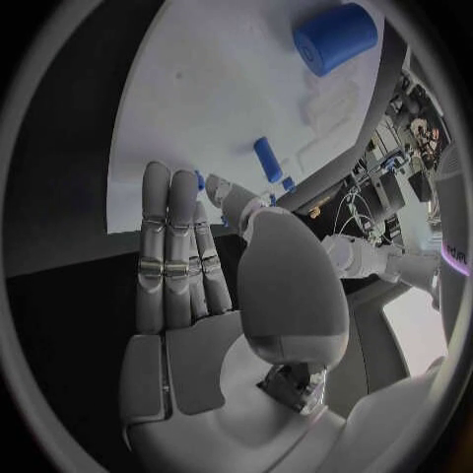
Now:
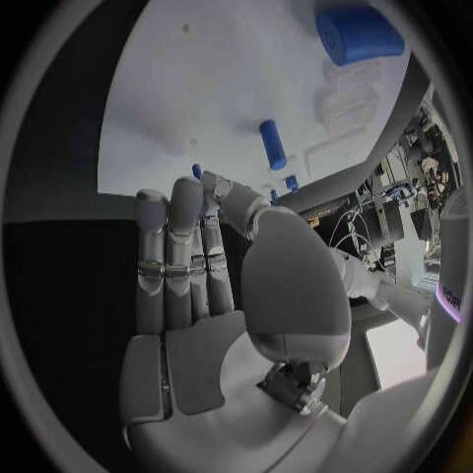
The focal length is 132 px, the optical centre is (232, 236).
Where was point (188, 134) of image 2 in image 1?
[191, 165]
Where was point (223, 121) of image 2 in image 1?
[221, 148]
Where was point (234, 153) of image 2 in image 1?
[233, 172]
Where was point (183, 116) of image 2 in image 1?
[185, 151]
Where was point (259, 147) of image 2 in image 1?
[255, 161]
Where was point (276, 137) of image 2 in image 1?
[271, 152]
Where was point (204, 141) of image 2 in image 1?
[205, 168]
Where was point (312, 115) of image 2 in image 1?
[299, 121]
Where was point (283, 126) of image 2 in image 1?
[274, 138]
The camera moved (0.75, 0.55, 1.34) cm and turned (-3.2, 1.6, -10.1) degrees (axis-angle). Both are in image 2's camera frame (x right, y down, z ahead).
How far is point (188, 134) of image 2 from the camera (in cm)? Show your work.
Match in image 1: (191, 165)
Lens distortion: too large to triangulate
Depth ≈ 11.0 cm
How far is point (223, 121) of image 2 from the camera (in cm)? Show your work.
Match in image 1: (221, 148)
Lens distortion: too large to triangulate
Depth ≈ 10.7 cm
